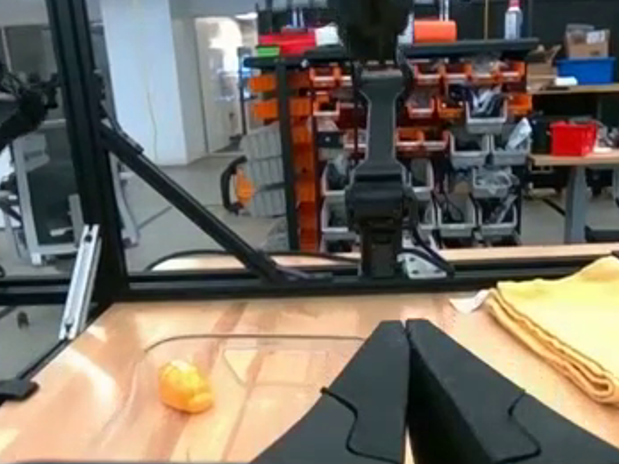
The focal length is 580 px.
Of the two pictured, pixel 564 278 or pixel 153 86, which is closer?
pixel 564 278

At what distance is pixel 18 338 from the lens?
6.832ft

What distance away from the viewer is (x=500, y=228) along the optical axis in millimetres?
1773

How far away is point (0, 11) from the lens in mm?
3675

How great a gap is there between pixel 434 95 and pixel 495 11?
1.993 meters

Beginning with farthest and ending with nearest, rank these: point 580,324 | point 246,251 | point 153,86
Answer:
point 153,86, point 246,251, point 580,324

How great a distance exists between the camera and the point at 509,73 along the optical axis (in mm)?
1631

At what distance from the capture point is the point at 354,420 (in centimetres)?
6.7

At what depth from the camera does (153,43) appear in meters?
3.929

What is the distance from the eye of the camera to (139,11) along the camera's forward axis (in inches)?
154.29

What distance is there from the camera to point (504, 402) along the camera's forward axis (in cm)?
7.0

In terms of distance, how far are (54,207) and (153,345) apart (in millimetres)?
1618

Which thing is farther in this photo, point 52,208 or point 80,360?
point 52,208

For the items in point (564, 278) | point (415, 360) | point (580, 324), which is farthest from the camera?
point (564, 278)

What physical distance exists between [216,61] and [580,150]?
2.851 meters

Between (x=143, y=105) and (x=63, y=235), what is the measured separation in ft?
7.044

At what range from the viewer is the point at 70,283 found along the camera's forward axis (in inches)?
25.22

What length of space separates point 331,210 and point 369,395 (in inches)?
72.61

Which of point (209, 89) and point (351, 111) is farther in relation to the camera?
point (209, 89)

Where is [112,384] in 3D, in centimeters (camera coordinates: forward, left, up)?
(50.6, 16.8, -13.2)

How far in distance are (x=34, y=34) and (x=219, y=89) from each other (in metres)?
1.162

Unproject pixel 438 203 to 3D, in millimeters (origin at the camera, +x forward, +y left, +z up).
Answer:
(1759, -393, 86)

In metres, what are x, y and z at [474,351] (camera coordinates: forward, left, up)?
(0.518, -0.149, -0.108)
